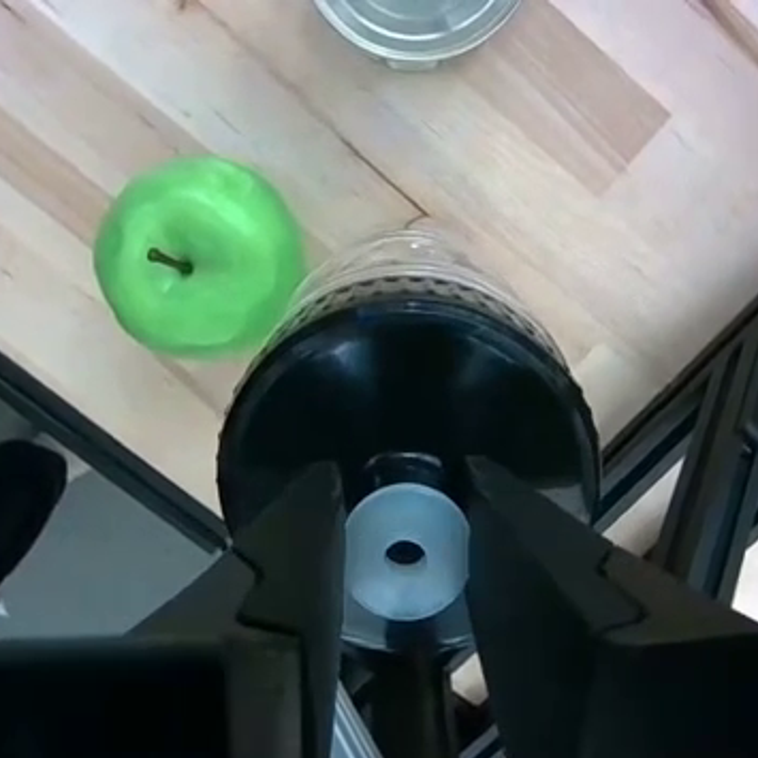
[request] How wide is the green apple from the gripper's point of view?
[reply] Looks like 0.075m.
